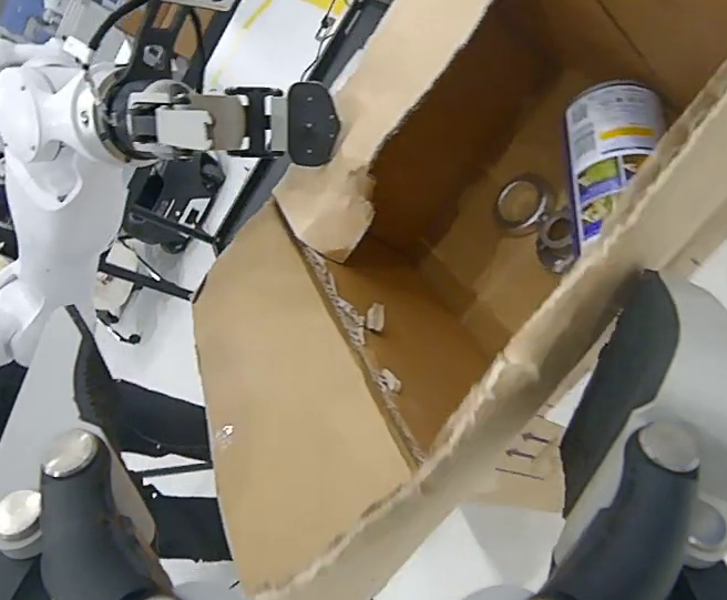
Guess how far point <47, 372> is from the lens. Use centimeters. About 10.0 cm
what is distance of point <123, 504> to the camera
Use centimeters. About 8.2 cm
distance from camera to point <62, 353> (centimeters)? About 10.3 cm
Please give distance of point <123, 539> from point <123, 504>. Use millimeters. About 9 mm
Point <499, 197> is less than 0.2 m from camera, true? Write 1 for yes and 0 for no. 0
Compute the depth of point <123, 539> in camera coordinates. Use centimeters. About 7.4 cm
